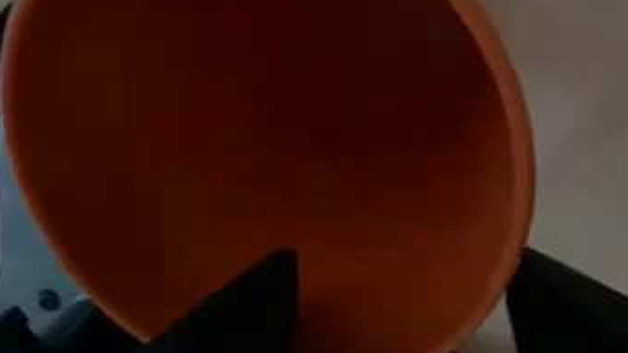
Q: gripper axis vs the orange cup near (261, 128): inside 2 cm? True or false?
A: false
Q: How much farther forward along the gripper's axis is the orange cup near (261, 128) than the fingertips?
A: 4.0 cm
